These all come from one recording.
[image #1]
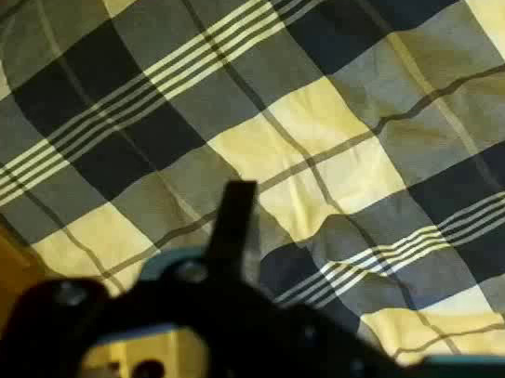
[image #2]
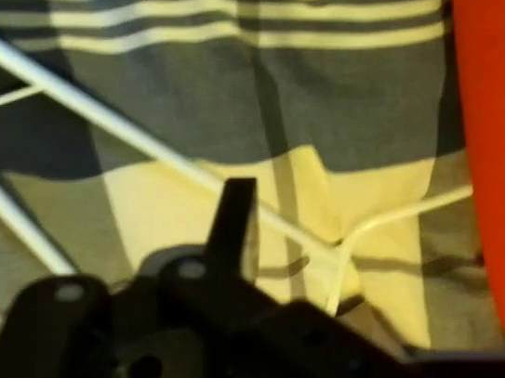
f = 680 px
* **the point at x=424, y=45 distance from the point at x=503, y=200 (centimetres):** 8
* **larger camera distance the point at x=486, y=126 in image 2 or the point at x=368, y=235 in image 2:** point at x=368, y=235 in image 2
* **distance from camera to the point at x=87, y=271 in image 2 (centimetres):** 34
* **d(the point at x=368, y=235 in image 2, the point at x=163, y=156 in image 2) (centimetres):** 11
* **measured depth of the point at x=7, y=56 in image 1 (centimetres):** 80
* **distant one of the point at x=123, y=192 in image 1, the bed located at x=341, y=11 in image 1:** point at x=123, y=192 in image 1
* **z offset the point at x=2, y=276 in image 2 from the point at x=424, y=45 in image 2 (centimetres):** 8
